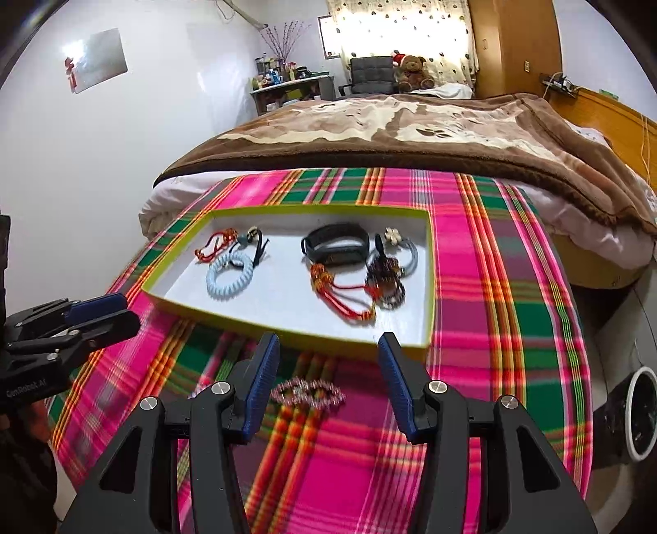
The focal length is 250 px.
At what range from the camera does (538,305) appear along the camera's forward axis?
16.4 centimetres

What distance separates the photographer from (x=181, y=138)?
1391 millimetres

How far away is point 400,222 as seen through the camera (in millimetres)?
244

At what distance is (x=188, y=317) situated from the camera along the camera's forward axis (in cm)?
21.3

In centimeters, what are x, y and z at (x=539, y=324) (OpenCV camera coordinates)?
(17.7, 4.1, 15.3)

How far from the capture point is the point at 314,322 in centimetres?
19.9

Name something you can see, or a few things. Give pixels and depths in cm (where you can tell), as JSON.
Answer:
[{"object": "black band-shaped wristband", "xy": [335, 247]}, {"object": "cream charm", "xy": [392, 236], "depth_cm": 23.7}, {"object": "pink sparkly beaded bracelet", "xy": [308, 392]}, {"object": "dark beaded bracelet", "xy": [386, 284]}]

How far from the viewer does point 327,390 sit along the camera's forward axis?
0.15 m

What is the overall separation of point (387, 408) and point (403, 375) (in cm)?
7.8

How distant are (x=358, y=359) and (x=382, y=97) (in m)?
1.78

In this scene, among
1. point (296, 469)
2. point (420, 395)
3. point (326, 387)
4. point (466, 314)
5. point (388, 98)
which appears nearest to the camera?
point (420, 395)

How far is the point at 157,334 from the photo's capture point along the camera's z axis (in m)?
0.21

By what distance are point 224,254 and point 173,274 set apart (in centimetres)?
7.0

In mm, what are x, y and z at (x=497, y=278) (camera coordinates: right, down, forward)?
(157, 3, 195)

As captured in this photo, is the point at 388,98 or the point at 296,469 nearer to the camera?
the point at 296,469

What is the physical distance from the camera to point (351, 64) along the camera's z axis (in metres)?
1.81

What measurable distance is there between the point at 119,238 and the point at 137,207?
228 millimetres

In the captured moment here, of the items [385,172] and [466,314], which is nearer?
[466,314]
